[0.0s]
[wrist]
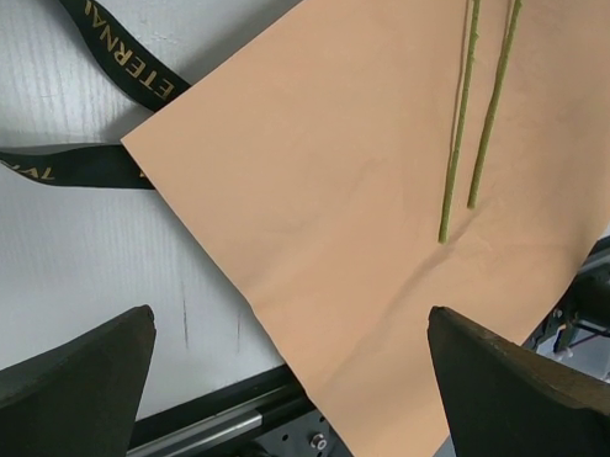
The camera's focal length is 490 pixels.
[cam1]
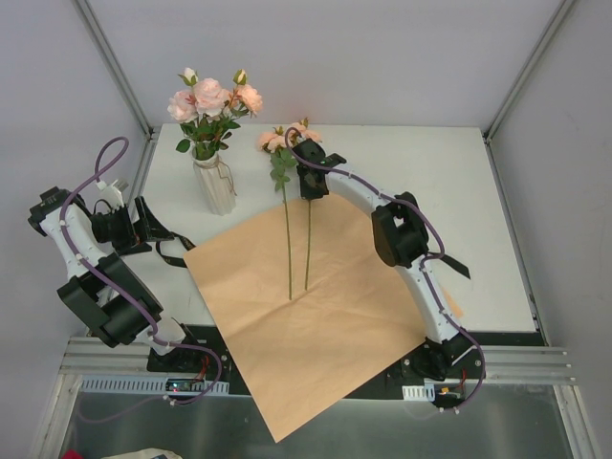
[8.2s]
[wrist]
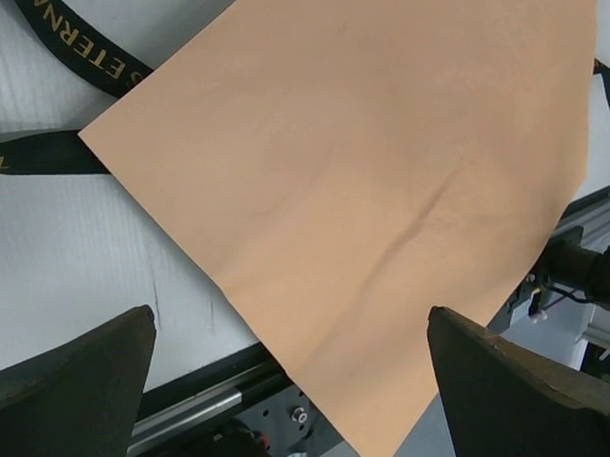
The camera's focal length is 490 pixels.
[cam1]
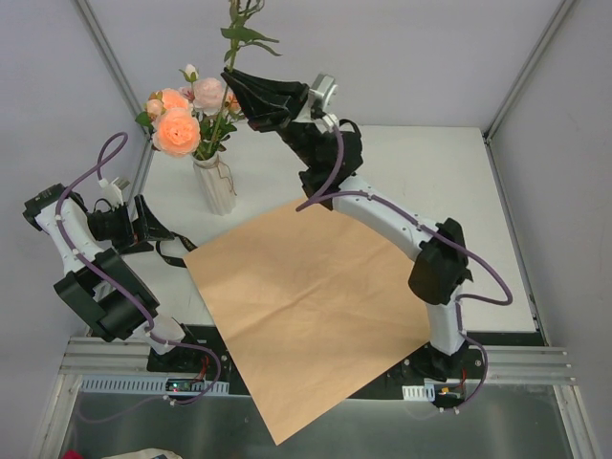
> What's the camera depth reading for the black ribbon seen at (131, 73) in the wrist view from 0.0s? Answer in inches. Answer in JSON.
{"answer_in": 9.7}
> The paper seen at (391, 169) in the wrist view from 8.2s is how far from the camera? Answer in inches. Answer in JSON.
{"answer_in": 17.0}
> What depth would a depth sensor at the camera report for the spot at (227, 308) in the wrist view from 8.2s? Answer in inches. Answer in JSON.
{"answer_in": 13.9}
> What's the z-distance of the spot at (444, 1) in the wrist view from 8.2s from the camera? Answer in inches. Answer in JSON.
{"answer_in": 16.4}
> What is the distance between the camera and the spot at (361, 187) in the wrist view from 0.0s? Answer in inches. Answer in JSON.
{"answer_in": 14.6}
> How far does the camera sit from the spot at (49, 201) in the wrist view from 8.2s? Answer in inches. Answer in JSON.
{"answer_in": 10.0}
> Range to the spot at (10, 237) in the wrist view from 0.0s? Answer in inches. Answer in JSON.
{"answer_in": 9.2}
